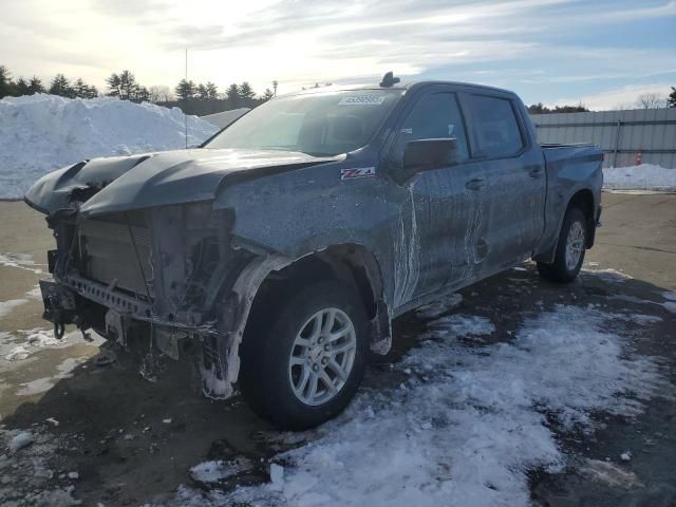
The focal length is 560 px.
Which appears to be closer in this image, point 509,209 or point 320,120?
point 320,120

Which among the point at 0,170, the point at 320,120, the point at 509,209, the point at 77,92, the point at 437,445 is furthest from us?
the point at 77,92

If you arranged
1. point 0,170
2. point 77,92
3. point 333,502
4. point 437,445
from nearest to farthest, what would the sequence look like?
point 333,502 → point 437,445 → point 0,170 → point 77,92

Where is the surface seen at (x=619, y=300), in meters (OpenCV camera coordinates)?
(2.87, 0.48, 5.66)

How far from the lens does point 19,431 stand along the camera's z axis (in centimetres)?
321

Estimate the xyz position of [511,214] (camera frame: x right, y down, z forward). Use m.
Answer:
(1.48, -0.33, 4.72)

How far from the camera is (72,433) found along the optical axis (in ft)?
10.5

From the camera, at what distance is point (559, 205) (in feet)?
18.3

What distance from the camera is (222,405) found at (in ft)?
11.5

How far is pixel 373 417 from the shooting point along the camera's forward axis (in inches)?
129

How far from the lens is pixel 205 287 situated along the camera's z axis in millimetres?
2785

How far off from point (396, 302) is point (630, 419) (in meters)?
1.56

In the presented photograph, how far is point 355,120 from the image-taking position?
377cm

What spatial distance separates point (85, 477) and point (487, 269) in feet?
10.8

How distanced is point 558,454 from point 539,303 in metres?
2.78

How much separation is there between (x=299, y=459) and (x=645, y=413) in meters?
2.15

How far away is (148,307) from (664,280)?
5.99 metres

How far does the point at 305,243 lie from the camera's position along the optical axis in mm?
2869

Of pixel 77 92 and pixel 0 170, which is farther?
pixel 77 92

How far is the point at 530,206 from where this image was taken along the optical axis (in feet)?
16.5

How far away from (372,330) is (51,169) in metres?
16.5

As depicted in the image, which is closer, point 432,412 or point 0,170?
point 432,412

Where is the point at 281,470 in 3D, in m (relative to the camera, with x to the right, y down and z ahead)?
(-0.28, 1.07, 2.75)
